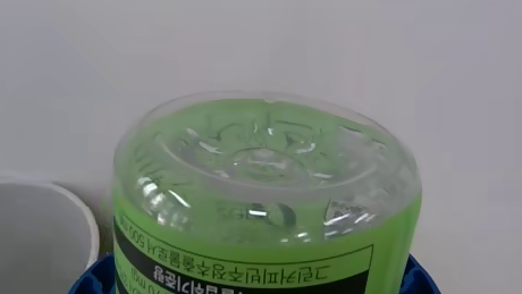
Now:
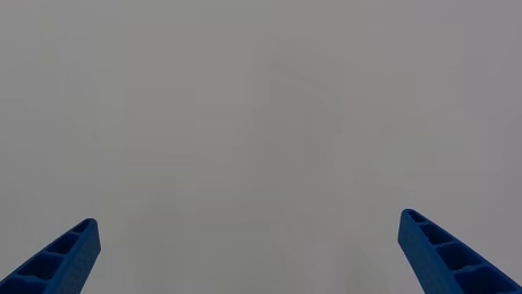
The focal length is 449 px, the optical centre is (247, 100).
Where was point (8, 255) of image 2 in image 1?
[82, 116]
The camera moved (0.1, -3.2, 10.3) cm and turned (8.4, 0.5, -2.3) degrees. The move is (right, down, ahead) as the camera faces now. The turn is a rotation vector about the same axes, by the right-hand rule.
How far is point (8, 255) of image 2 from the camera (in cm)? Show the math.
Match in image 1: (82, 116)
Lens distortion: small
Corrected for the turn = (82, 116) rotated by (-8.4, -0.5, 2.3) degrees = (73, 176)
Parallax in y = 176 - 255 = -79 px
Pixels from centre = 176 - 100 = 76 px
Depth = (focal length * move down - pixels from centre * move ahead) / parallax = (449 * (-3.2) - 76 * 10.3) / (-79) = (-1436.8 - 782.8) / (-79) = -2219.6 / (-79) = 28.1 cm
